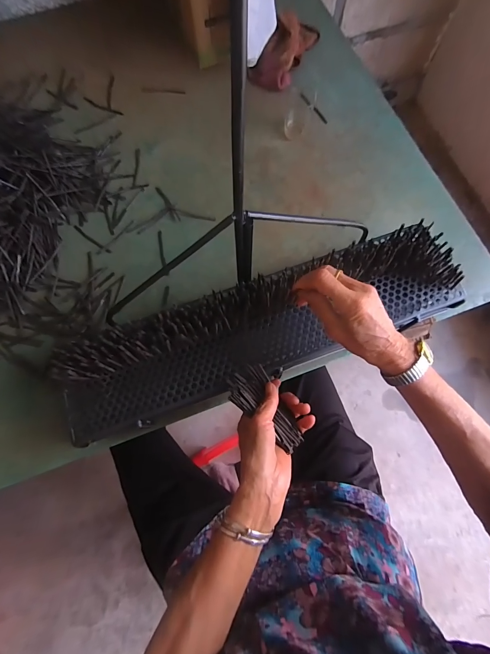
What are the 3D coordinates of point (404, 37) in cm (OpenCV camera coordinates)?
(61.2, -110.8, 114.8)

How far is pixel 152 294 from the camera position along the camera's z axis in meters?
0.56

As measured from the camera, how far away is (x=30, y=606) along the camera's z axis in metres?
0.98

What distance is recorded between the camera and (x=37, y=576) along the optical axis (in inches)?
39.74

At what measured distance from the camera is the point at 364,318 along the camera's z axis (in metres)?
0.32

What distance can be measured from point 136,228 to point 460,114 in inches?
61.38

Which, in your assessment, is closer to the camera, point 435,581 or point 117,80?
point 117,80

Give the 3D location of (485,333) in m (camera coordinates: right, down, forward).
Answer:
(1.044, 0.029, 1.304)

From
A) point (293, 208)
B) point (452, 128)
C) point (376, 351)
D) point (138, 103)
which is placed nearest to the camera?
point (376, 351)

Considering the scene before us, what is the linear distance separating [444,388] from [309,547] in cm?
25.6

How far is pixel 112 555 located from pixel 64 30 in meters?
1.45

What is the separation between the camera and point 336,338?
1.129ft

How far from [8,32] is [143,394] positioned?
2.929ft

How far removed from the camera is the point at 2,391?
0.50 m

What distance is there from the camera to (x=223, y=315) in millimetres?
421

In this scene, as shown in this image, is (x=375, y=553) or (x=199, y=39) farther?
(x=199, y=39)

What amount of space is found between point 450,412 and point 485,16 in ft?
5.26

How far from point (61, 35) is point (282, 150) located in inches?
22.77

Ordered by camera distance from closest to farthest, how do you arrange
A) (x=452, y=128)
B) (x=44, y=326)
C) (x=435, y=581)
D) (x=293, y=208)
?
(x=44, y=326), (x=293, y=208), (x=435, y=581), (x=452, y=128)

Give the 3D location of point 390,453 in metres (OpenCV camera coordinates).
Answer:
(0.511, 0.444, 1.056)

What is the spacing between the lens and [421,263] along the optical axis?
1.470ft

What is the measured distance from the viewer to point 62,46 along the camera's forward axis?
0.68m

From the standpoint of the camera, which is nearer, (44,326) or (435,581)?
(44,326)
